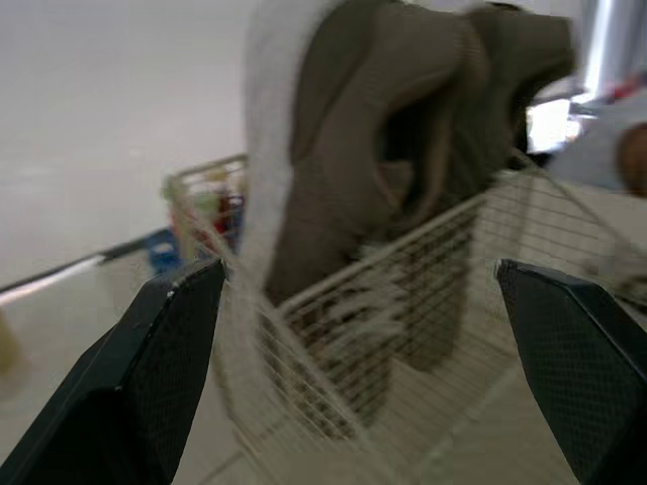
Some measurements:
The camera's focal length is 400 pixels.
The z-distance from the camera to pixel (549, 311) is 0.079 meters.
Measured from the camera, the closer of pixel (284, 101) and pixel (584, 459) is pixel (584, 459).
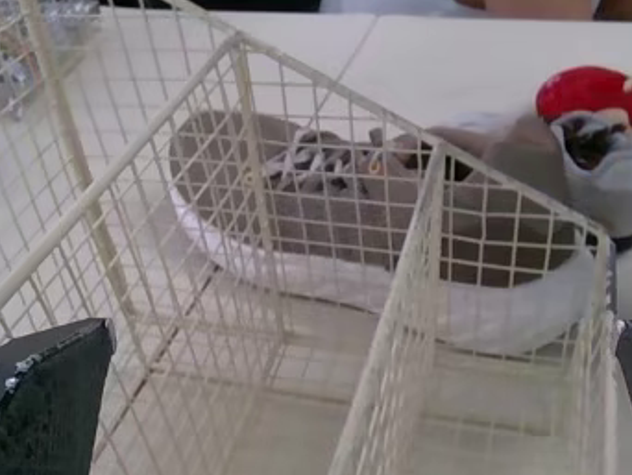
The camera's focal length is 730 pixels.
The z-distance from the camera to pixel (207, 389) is 0.371 meters.
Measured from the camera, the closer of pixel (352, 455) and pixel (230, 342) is pixel (352, 455).
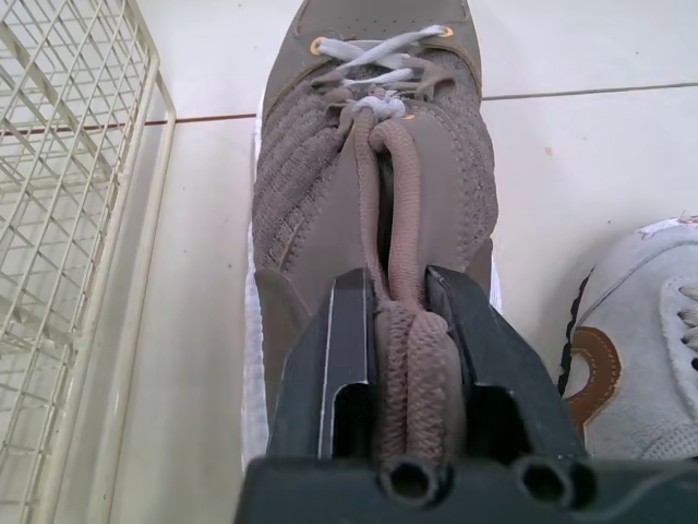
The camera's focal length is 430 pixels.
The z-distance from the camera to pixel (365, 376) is 0.062 meters.
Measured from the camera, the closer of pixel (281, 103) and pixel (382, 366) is pixel (382, 366).
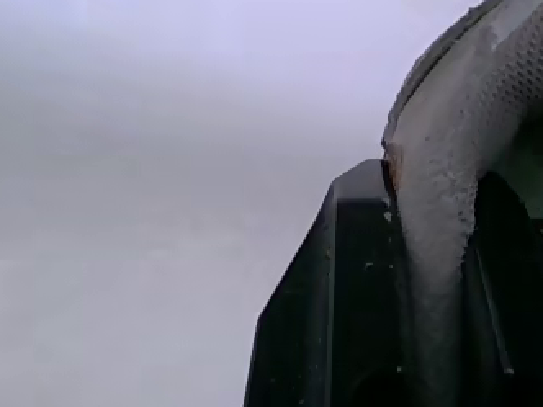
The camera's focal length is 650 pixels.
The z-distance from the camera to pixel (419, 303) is 0.068 meters.
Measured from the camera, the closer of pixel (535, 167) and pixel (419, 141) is pixel (419, 141).
